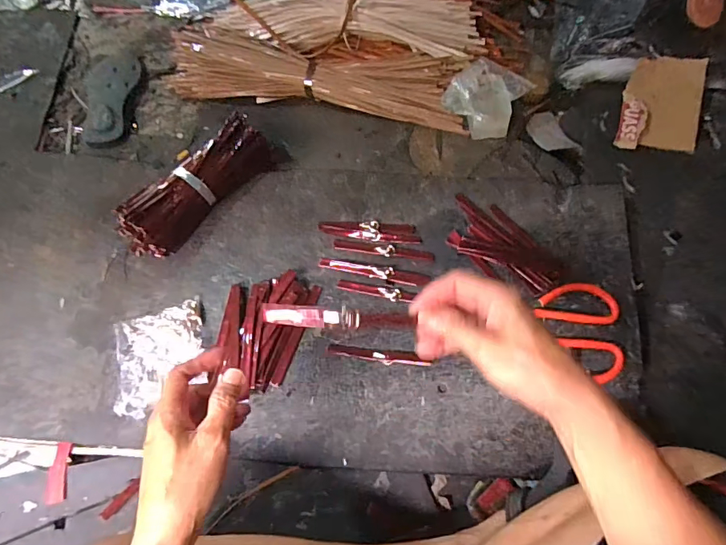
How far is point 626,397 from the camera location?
0.552 m

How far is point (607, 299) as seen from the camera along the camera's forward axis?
584 mm

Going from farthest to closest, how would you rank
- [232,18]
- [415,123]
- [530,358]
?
[232,18]
[415,123]
[530,358]

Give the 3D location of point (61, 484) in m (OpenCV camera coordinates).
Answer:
(-0.364, 0.257, 0.563)

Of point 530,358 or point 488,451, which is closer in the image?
point 530,358

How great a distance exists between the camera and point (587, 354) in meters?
0.570

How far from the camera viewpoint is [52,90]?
34.56 inches

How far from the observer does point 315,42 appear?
2.679ft

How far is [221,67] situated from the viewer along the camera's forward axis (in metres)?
0.814

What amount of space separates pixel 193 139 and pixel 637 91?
0.744 m

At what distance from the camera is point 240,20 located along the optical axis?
862 millimetres

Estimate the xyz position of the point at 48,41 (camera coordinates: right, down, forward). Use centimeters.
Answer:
(-63.1, -46.6, 94.6)

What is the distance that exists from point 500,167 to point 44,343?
698 millimetres

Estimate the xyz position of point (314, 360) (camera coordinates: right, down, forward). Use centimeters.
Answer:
(-6.3, 11.5, 59.9)

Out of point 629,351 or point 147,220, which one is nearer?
point 629,351

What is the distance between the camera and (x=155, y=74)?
35.18 inches

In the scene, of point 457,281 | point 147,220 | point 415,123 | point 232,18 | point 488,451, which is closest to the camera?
point 457,281

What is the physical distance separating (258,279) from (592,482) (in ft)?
1.581

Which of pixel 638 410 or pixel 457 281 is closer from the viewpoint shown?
pixel 457 281

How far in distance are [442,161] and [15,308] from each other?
2.166 feet

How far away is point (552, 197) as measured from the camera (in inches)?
26.03

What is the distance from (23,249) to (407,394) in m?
0.609

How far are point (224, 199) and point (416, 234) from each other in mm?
304
